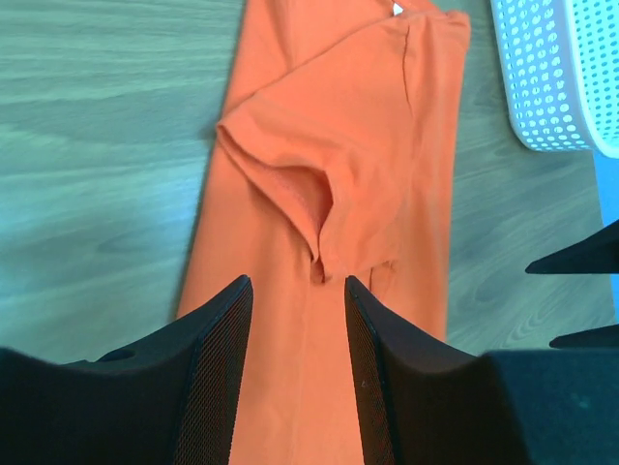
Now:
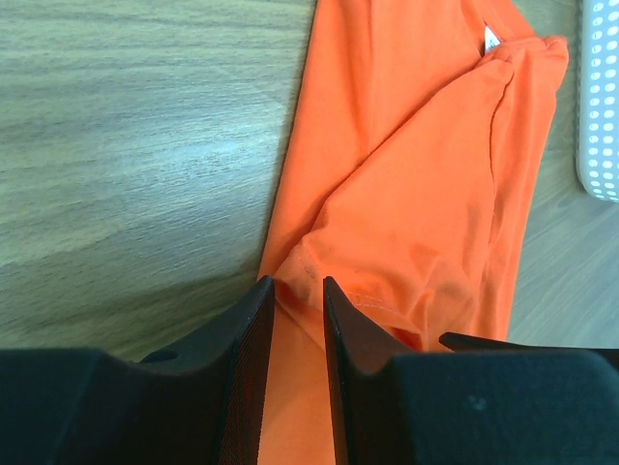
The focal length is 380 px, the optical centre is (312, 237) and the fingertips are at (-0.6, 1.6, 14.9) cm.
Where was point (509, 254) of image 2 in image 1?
[436, 170]
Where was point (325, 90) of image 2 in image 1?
[259, 27]
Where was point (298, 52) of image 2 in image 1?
[239, 6]
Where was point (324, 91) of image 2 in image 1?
[258, 28]
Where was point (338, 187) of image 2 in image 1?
[271, 84]
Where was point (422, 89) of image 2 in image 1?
[336, 37]
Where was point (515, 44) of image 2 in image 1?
[415, 12]
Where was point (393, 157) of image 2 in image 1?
[312, 76]
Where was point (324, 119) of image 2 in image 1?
[257, 46]
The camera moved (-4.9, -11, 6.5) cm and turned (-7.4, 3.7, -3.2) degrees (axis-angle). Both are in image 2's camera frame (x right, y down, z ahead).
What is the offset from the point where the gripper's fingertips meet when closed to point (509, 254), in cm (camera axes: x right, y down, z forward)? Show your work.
Match in image 1: (436, 170)
Lens distortion: small
Without the rotation = (436, 170) rotated by (7.4, -3.7, 3.2) degrees = (418, 126)
Disparity in y = 126 - 254 = -128 px
Pixels from centre = 126 - 237 = -111 px
Depth = (focal length · move down - pixels from centre · move ahead) / disparity = (380 · (-11) - (-111) · 6.5) / (-128) = (-4180 - (-721.5)) / (-128) = -3458.5 / (-128) = 27.0 cm
Right of the camera = (x - centre x) · depth / focal length = (509 - 312) · 27.0 / 380 = 14.0 cm
Down from the camera = (y - centre y) · depth / focal length = (254 - 237) · 27.0 / 380 = 1.2 cm
From the fingertips = (right, down, depth) - fingertips = (14.0, 1.2, 27.0) - (-0.6, 1.6, 14.9) = (14.6, -0.4, 12.1) cm
Between the fingers? no
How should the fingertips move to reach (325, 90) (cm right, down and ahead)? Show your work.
Match in image 1: (259, 27)
Lens distortion: small
Without the rotation = (259, 27) rotated by (7.4, -3.7, 3.2) degrees = (242, -49)
Disparity in y = -49 - 90 = -139 px
Pixels from centre = -49 - 237 = -286 px
Depth = (focal length · move down - pixels from centre · move ahead) / disparity = (380 · (-11) - (-286) · 6.5) / (-139) = (-4180 - (-1859)) / (-139) = -2321 / (-139) = 16.7 cm
Right of the camera = (x - centre x) · depth / focal length = (325 - 312) · 16.7 / 380 = 0.6 cm
Down from the camera = (y - centre y) · depth / focal length = (90 - 237) · 16.7 / 380 = -6.5 cm
From the fingertips = (right, down, depth) - fingertips = (0.6, -6.5, 16.7) - (-0.6, 1.6, 14.9) = (1.2, -8.1, 1.8) cm
Between the fingers? no
